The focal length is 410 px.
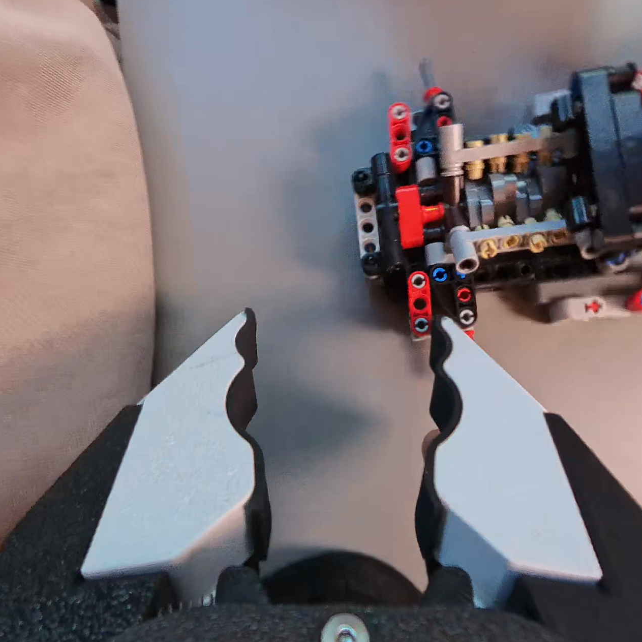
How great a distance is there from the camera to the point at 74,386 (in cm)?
15.2

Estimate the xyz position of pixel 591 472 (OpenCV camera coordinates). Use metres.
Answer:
(0.050, 0.029, 0.071)

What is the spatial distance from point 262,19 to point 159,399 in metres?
0.192

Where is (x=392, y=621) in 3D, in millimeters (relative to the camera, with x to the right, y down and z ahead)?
(9, 38, 48)

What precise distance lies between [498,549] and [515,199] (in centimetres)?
11.8

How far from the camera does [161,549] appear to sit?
0.204ft

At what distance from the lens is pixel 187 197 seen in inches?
7.89

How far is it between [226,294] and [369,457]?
9.6cm

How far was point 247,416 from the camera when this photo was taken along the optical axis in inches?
4.08

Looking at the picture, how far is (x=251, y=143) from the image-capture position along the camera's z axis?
0.198 meters

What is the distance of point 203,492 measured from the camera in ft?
0.234

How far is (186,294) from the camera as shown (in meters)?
0.194

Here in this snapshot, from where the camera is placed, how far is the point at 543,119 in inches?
5.86

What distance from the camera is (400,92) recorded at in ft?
0.618

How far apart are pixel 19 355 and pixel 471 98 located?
20.0 centimetres

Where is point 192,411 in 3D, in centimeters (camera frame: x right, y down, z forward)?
(-2.8, 2.1, 9.0)
